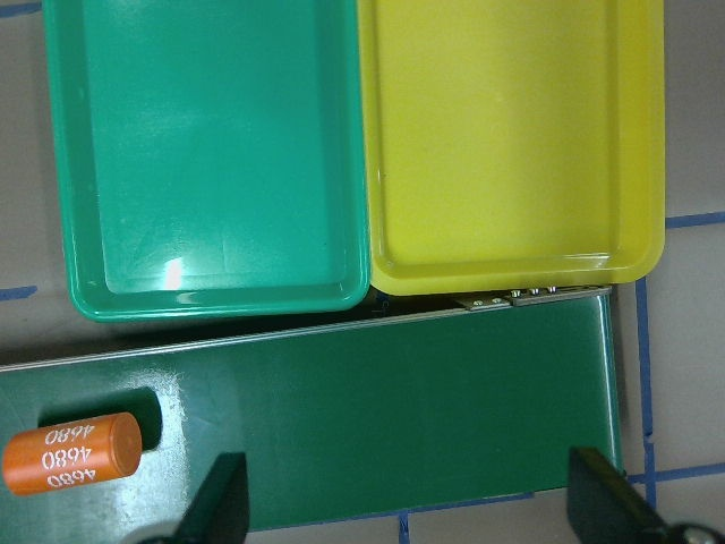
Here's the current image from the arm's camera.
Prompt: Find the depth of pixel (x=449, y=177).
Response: ~46.6 cm

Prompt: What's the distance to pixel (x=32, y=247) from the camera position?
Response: ~45.5 cm

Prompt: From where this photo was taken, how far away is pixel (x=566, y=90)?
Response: ~46.5 cm

